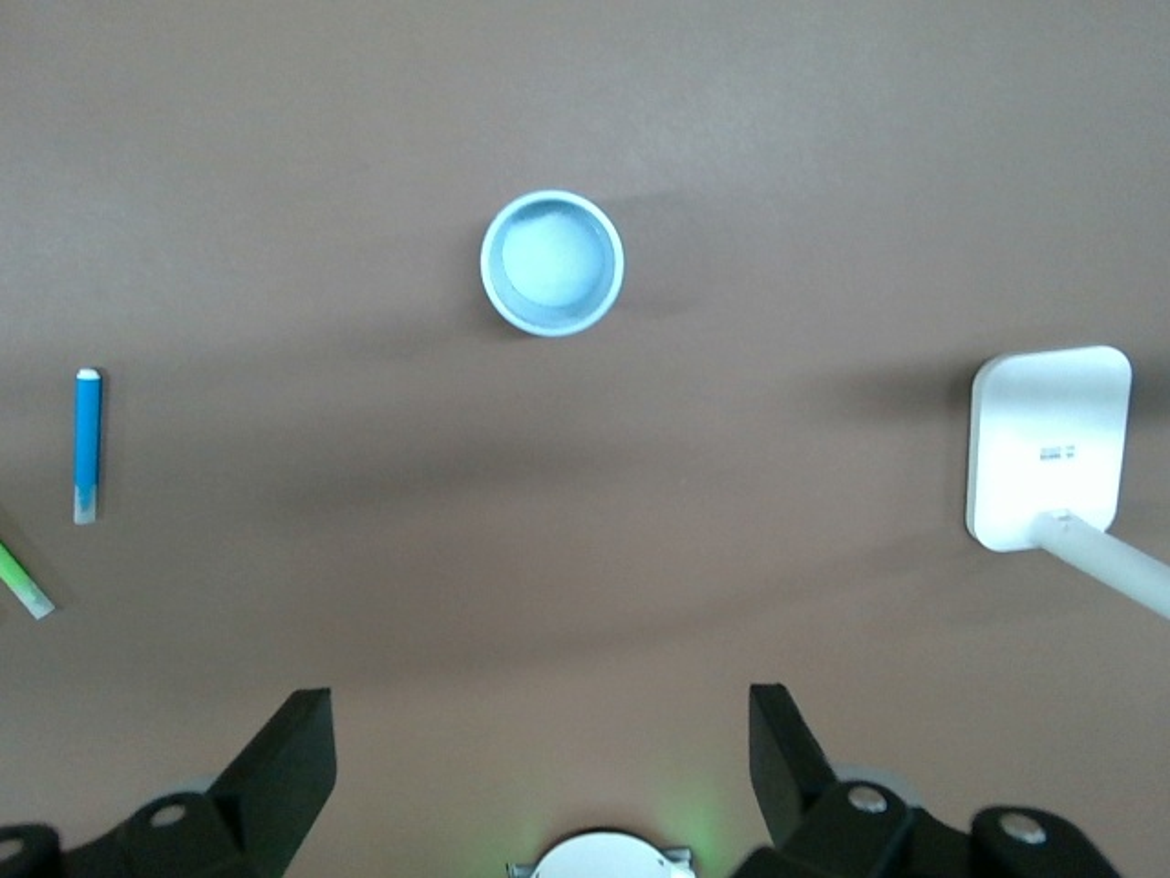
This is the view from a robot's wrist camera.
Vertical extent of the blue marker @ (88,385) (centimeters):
1.6
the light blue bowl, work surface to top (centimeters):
8.3
